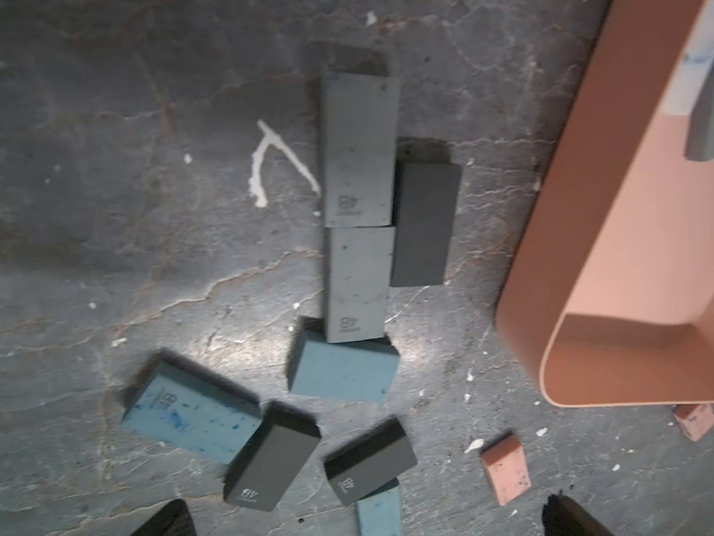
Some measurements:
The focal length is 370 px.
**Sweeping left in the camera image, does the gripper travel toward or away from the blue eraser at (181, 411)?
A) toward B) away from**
A

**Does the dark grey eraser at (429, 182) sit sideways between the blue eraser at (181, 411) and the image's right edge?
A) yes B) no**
A

